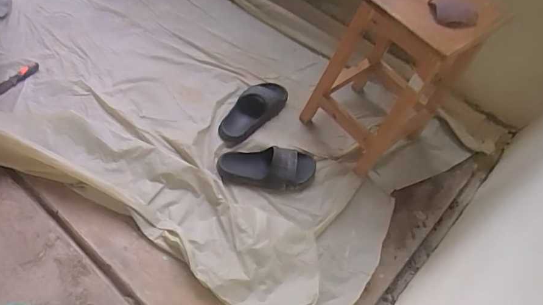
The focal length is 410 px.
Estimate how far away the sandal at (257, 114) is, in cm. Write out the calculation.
Edge pixels: (219, 136), (282, 86)
Real size ≈ 27.7 cm
Size in the image = sqrt((282 - 219)^2 + (136 - 86)^2) = 80 px
Depth = focal length * real size / size in the image = 410 * 27.7 / 80 = 142.0 cm
